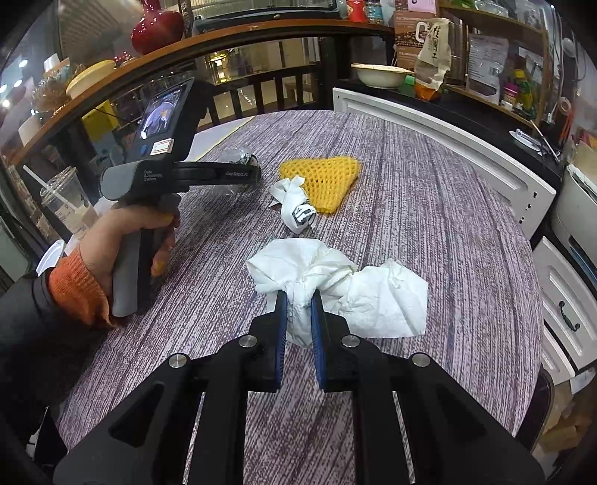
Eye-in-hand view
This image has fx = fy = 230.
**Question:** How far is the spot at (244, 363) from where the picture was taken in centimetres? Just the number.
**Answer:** 6.9

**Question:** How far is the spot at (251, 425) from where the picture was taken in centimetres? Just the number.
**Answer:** 11.6

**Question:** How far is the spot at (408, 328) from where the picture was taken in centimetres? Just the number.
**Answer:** 12.0

